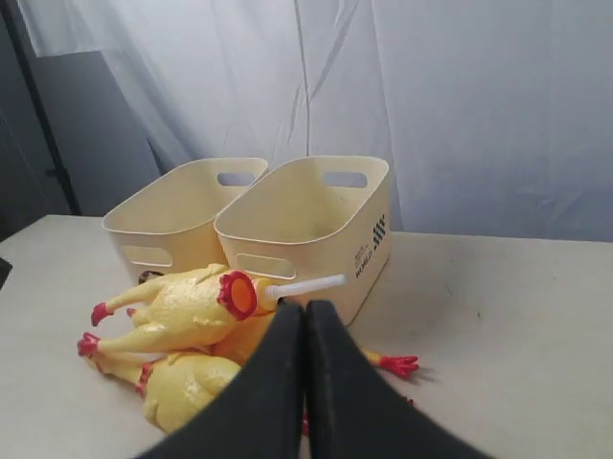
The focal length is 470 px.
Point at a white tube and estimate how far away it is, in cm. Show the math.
Pixel: (275, 292)
Opposite edges: (266, 294), (345, 277)
Size in pixels = sqrt((345 - 266)^2 + (294 - 277)^2) = 81 px
Physical size ≈ 9.1 cm
Distance = focal length * physical size / size in pixels = 470 * 9.1 / 81 = 52.8 cm
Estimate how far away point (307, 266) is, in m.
0.510
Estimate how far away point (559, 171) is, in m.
0.731
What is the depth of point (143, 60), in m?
0.985
